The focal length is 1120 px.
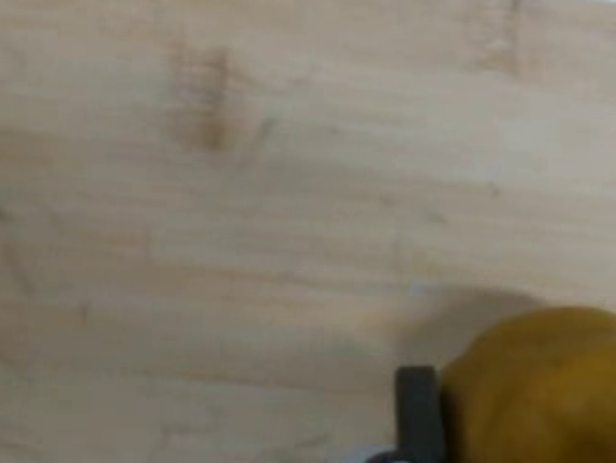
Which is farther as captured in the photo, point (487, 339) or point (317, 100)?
point (317, 100)

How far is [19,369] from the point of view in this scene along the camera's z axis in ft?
0.69

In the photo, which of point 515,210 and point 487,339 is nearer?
point 487,339

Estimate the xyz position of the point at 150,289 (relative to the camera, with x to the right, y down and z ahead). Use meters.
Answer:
(-0.030, 0.011, 0.216)

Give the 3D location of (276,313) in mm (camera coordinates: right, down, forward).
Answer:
(-6, 16, 216)

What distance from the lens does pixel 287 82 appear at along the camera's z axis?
8.93 inches

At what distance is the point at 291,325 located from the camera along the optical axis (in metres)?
0.21

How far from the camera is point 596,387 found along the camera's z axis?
0.17 meters

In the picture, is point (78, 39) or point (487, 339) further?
point (78, 39)

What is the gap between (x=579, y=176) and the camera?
0.23 meters

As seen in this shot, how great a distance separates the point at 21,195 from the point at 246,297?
1.84 inches

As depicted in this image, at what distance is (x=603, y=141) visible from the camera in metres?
0.23

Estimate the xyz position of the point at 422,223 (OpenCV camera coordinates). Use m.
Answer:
(0.023, -0.002, 0.221)

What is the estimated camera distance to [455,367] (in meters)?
0.19

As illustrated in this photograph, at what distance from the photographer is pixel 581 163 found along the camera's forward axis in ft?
0.74

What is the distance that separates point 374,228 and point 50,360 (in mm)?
66

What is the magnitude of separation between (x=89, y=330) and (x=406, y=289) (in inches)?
2.39

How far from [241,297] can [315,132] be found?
1.44 inches

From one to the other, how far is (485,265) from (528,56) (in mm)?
45

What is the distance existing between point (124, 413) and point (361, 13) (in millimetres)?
93

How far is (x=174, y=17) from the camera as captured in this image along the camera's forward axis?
0.751 feet
